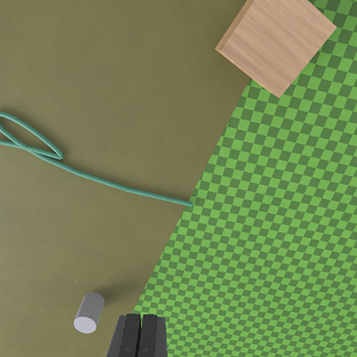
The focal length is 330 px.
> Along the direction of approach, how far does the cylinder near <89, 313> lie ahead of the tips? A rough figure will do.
approx. 6in
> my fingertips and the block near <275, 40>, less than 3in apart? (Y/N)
N
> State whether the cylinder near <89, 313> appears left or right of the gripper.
left
